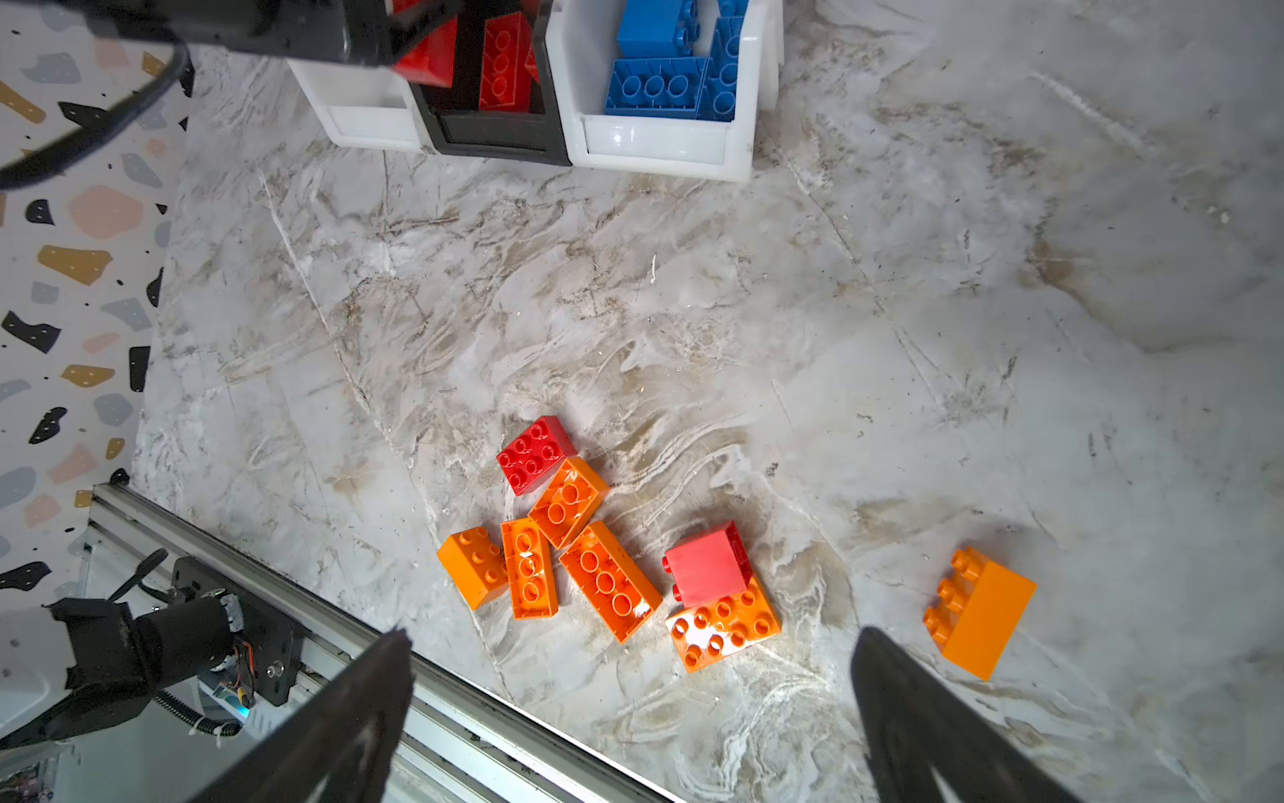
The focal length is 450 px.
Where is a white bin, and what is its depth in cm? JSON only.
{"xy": [702, 148], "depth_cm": 25.7}
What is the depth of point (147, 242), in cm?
56.7
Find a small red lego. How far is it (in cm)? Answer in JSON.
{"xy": [505, 81], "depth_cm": 32.7}
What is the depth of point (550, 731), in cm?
32.5
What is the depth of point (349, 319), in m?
0.412
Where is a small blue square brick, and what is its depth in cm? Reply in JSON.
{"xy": [662, 35], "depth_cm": 27.3}
